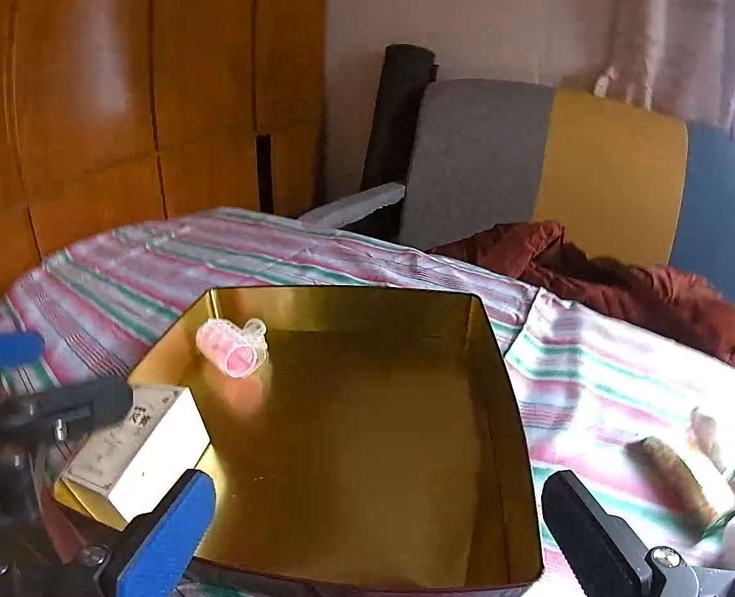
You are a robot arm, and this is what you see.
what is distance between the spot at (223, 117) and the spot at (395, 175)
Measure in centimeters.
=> It comes to 59.0 centimeters.
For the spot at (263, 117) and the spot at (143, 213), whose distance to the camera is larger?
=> That would be the spot at (263, 117).
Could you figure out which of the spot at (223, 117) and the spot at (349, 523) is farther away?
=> I'd go with the spot at (223, 117).
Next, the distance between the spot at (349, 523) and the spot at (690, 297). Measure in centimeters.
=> Best guess: 63.4 centimeters.
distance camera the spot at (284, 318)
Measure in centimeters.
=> Roughly 41.2 centimeters from the viewpoint.
